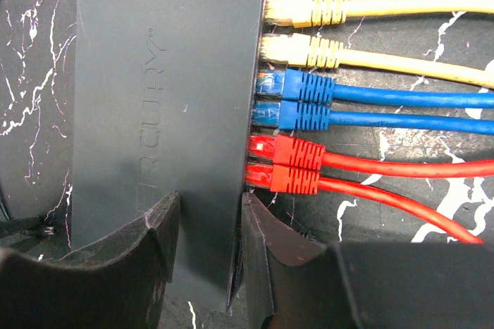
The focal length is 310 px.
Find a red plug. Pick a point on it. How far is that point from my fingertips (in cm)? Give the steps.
Where the fingertips would meet: pixel (209, 199), depth ≈ 14.9 cm
Red plug: pixel (283, 179), depth ≈ 13.8 cm
Ahead = object depth - fingertip depth = 13.8 - 14.9 = -1.1 cm
Right of the fingertips ≈ 3.4 cm
Down from the fingertips ≈ -1.0 cm
Distance = √(ahead² + right² + down²) = √((-1.1)² + 3.4² + (-1.0)²) = 3.7 cm
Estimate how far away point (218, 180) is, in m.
0.144
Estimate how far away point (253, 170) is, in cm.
14.4
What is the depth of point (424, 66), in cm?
12.8
